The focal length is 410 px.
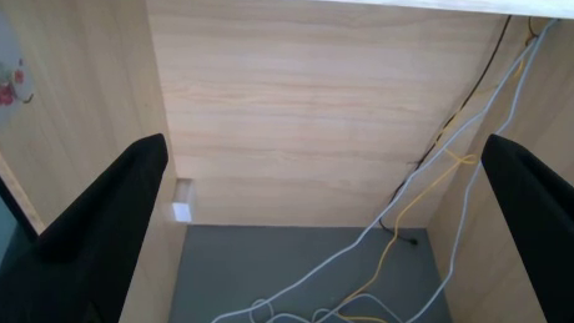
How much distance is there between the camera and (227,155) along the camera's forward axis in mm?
990

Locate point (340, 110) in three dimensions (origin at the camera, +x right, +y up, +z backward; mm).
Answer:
(119, 110, -909)

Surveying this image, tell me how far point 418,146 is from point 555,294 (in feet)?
3.12

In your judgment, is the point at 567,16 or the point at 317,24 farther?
the point at 317,24

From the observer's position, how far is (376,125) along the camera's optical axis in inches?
37.20

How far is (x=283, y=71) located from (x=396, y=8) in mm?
241

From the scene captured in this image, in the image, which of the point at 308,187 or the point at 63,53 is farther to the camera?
the point at 308,187

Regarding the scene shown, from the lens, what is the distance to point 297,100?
2.895 ft

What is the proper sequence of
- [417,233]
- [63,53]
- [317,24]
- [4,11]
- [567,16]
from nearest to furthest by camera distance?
[567,16] < [4,11] < [63,53] < [317,24] < [417,233]

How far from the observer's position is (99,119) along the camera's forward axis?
555mm

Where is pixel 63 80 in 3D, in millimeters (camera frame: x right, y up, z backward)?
(-240, 87, -455)

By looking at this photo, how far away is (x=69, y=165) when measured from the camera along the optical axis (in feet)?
1.58

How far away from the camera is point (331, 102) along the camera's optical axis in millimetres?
893

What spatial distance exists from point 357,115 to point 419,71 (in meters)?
0.16

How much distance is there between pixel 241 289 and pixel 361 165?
453 millimetres

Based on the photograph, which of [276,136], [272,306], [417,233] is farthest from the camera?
[417,233]

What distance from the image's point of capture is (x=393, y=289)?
1.11 metres

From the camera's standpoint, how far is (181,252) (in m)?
1.14

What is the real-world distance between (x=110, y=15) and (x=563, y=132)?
29.73 inches

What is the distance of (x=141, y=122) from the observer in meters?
0.73

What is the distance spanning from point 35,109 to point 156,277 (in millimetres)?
586

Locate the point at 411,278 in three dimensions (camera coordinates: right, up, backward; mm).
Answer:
(346, -327, -1134)

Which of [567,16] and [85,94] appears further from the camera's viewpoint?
[85,94]
